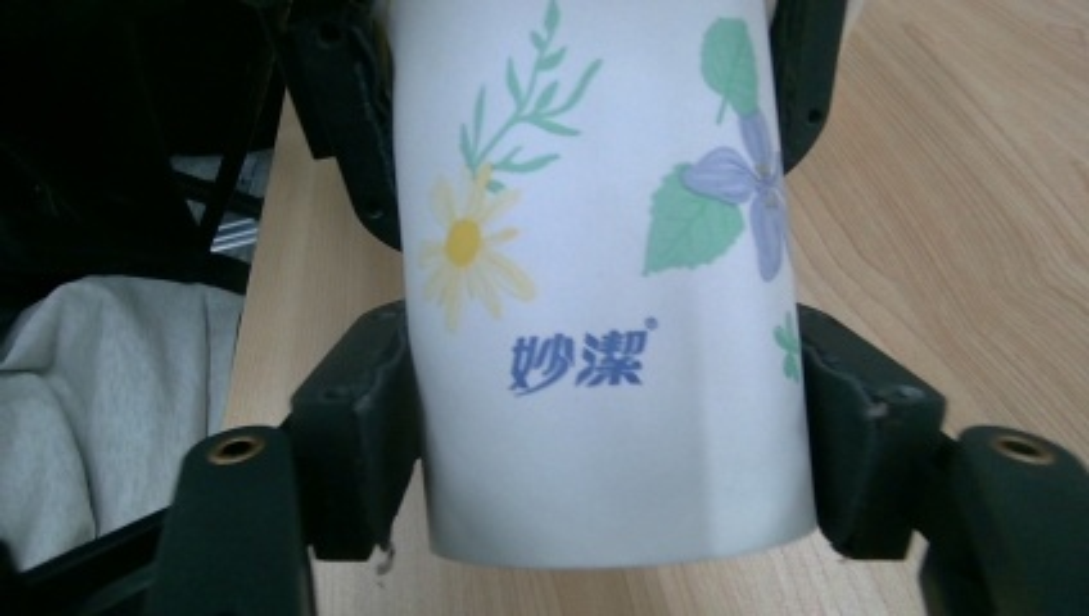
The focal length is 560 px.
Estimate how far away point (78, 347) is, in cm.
23.9
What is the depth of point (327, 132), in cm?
8.6
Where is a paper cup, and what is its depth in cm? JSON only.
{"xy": [599, 278], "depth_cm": 6.1}
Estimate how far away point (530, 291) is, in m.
0.063
